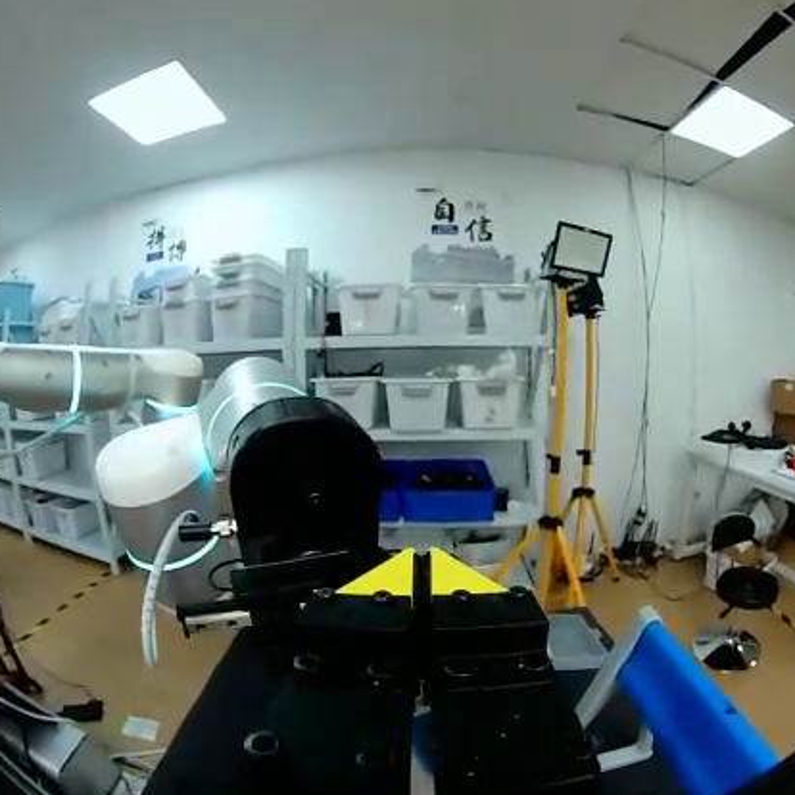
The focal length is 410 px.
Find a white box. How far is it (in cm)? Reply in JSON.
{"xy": [419, 400], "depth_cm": 171.3}
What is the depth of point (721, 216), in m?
2.23
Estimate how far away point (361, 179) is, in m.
2.21
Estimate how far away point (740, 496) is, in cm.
232.1
